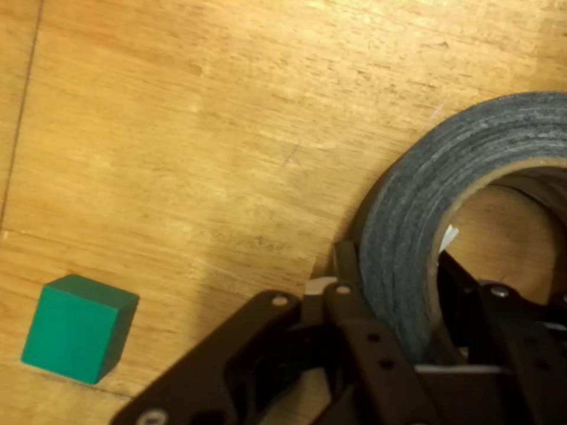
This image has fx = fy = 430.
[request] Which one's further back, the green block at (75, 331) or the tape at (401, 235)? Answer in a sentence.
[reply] It's the green block.
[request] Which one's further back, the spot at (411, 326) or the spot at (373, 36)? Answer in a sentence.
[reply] It's the spot at (373, 36).
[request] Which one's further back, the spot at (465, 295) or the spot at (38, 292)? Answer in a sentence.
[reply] It's the spot at (38, 292).
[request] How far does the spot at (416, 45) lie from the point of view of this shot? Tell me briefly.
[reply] 18.1 cm.
